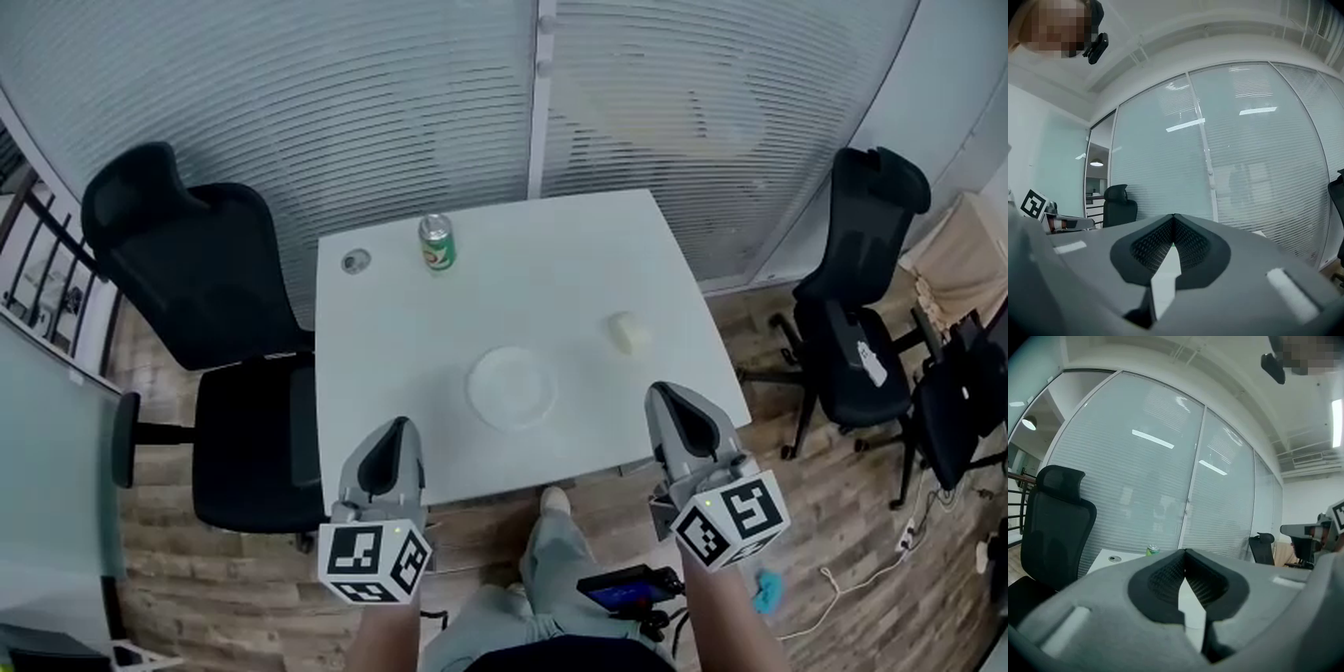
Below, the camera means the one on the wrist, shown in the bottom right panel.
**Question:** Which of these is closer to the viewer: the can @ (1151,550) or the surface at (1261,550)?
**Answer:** can @ (1151,550)

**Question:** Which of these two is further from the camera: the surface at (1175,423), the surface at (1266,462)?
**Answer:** surface at (1266,462)

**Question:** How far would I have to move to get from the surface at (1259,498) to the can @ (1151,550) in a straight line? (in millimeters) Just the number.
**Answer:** 1699

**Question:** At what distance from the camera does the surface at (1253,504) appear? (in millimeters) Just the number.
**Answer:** 1187

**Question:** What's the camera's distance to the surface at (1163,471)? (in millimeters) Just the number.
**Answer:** 702

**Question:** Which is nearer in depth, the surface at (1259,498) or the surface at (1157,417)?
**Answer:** surface at (1157,417)

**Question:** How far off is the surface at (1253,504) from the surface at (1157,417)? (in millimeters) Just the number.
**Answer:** 1584

